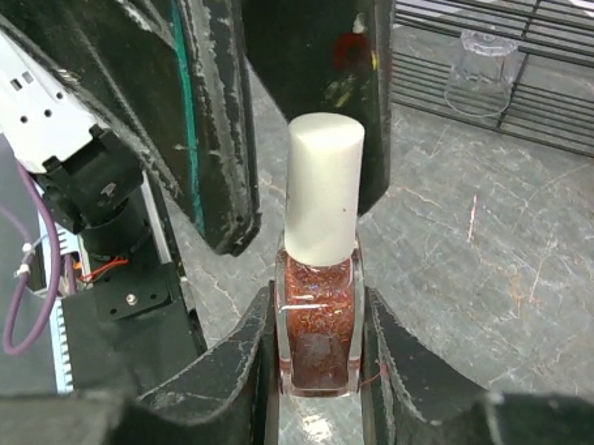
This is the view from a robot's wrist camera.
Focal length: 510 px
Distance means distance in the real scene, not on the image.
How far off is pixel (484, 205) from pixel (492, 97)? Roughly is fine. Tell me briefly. Approximately 0.16 metres.
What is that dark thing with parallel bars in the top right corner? It is a dark wire rack.
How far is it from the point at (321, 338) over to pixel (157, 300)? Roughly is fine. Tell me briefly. Approximately 0.43 metres.
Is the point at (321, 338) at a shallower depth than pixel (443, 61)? Yes.
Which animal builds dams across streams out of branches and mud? The beaver
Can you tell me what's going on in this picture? A gripper holds a small clear container with a white cap and reddish-brown contents above a grey marbled surface, with a wire rack and a clear cup in the background and a white robot arm to the left.
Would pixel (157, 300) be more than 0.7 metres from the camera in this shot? No.
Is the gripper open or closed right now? The gripper is closed around a small container.
